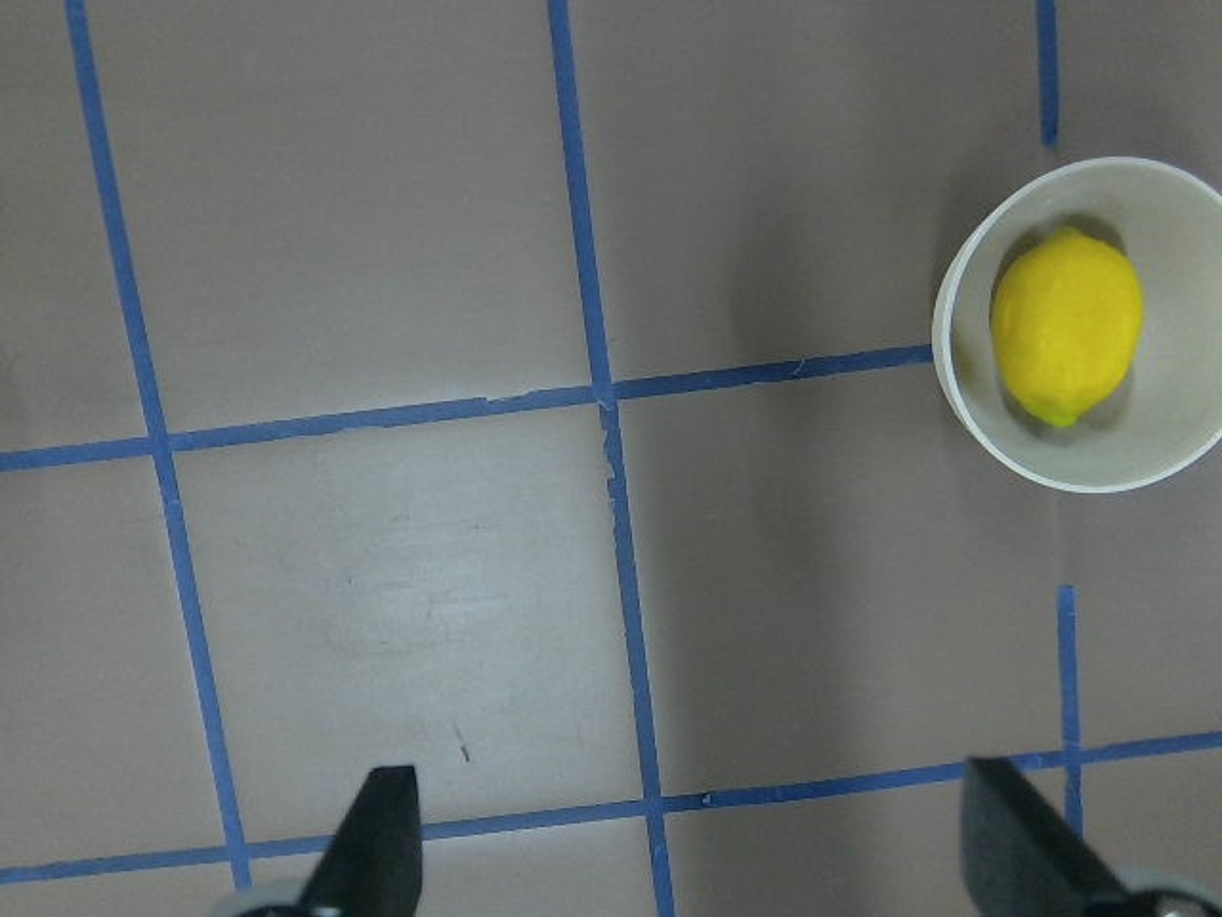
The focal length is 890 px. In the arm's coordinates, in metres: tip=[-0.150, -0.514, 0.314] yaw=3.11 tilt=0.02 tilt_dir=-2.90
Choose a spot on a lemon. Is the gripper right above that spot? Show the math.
Lemon: at (1066, 304)
Going straight down, the gripper lands at: (634, 504)
Error right in the image ≈ 0.200 m
Error up in the image ≈ 0.097 m
Image right, in the arm's axes = (cos(yaw), sin(yaw)) = (cos(3.11), sin(3.11)) = (-1.000, 0.032)
Image up, in the arm's axes = (-sin(yaw), cos(yaw)) = (-0.032, -1.000)
Move = error right × image right + error up × image up = 0.200 × (-1.000, 0.032) + 0.097 × (-0.032, -1.000) = (-0.203, -0.091) m
Target = tip + move = (-0.150, -0.514) + (-0.203, -0.091) = (-0.353, -0.605) m
Length of the move = √((-0.203)² + (-0.091)²) = 0.222 m
Lined up (within 0.02 m)? 0.222 ≥ 0.02, so no
